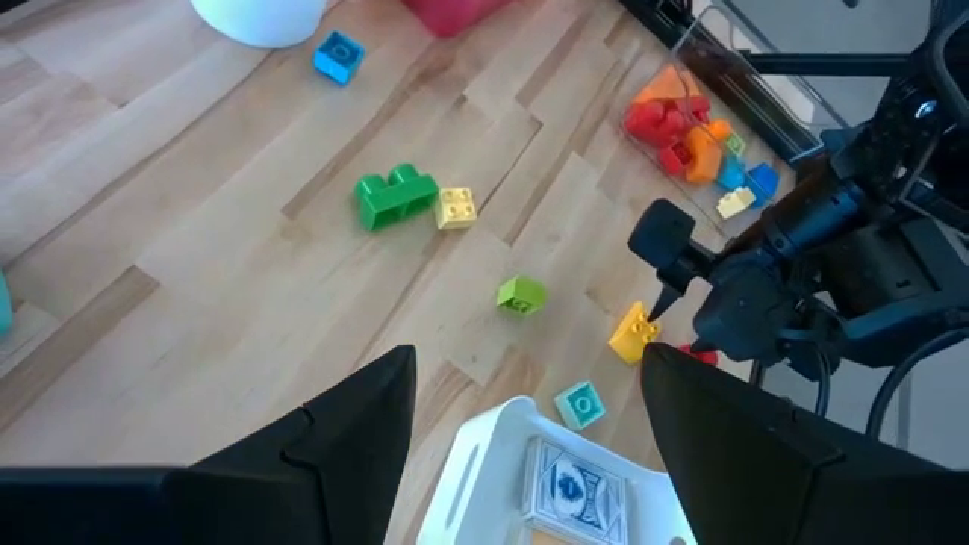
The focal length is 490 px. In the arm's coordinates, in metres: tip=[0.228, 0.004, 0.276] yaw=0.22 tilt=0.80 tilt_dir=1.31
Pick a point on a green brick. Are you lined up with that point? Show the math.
Green brick: at (397, 196)
Going straight down, the gripper lands at: (334, 422)
Offset right in the image ~ 0.028 m
Offset up in the image ~ 0.177 m
Image right, in the arm's axes = (cos(yaw), sin(yaw)) = (cos(0.22), sin(0.22)) = (0.976, 0.218)
Image up, in the arm's axes = (-sin(yaw), cos(yaw)) = (-0.218, 0.976)
Move = offset right * image right + offset up * image up = 0.028 * (0.976, 0.218) + 0.177 * (-0.218, 0.976) = (-0.011, 0.179) m
New position = tip + move = (0.228, 0.004) + (-0.011, 0.179) = (0.217, 0.183) m
Length of the move = sqrt((-0.011)**2 + 0.179**2) = 0.179 m
Lined up (within 0.02 m)? 0.179 >= 0.02, so no
